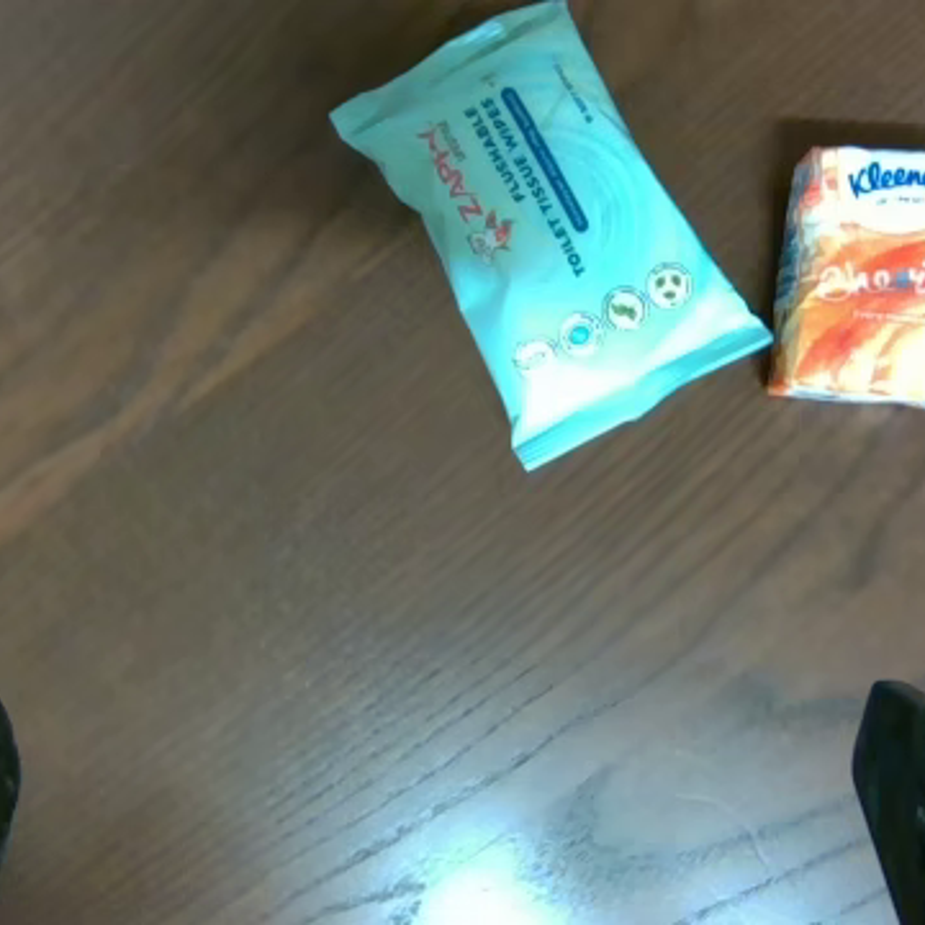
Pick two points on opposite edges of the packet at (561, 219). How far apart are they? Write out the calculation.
True size ≈ 6.9 cm
Edges: (449, 282), (649, 170)
Apparent size = √((649 − 449)² + (282 − 170)²) = 229 px
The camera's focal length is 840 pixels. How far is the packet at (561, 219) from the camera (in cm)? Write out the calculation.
Distance = focal length × true size ÷ apparent size = 840 × 6.9 ÷ 229 = 25.3 cm
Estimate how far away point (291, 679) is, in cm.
28.4
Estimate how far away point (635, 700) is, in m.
0.273
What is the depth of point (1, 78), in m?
0.299
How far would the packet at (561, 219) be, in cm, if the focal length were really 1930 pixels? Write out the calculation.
Distance = focal length × true size ÷ apparent size = 1930 × 6.9 ÷ 229 = 58.2 cm
